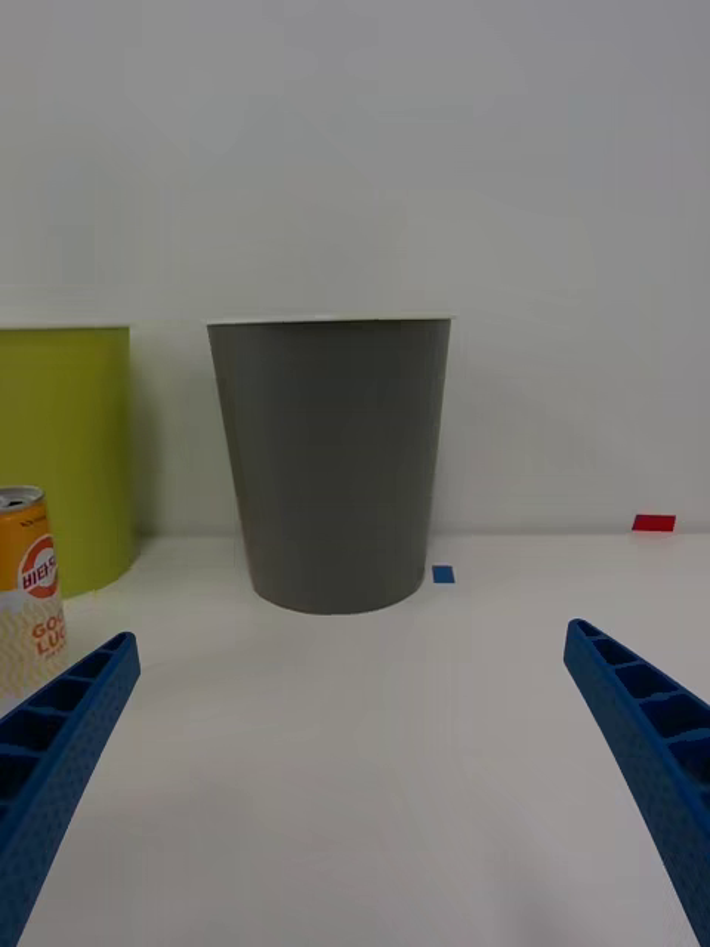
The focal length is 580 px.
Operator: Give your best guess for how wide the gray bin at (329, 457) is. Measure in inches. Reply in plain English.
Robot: About 6.5 inches across.
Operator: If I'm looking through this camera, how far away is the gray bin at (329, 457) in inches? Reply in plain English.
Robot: Somewhere near 16.5 inches.
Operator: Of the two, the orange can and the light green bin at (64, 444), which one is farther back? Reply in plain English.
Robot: It's the light green bin.
